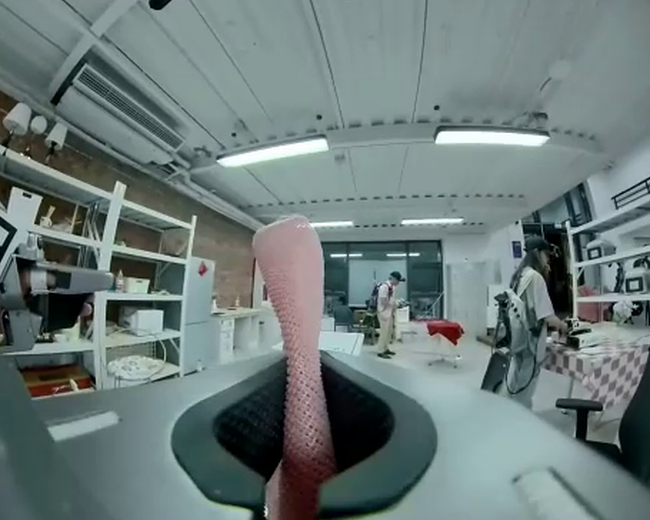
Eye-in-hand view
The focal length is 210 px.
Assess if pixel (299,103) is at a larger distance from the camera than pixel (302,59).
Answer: Yes.
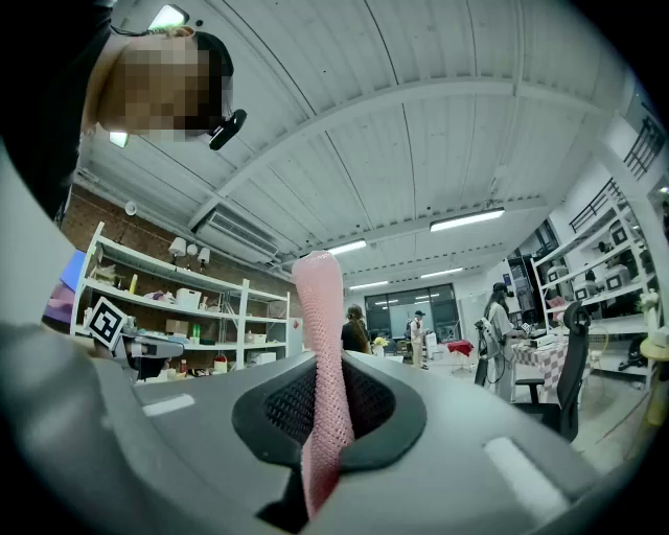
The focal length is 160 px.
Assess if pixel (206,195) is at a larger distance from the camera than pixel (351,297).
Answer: No.
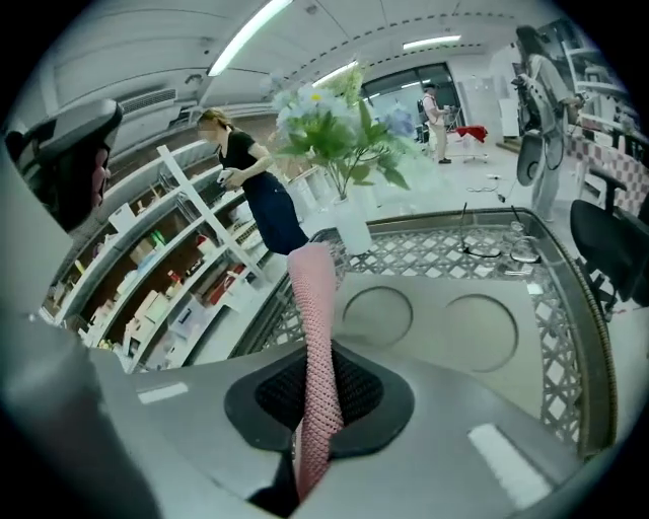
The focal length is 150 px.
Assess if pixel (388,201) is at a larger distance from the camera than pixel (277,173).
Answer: No.
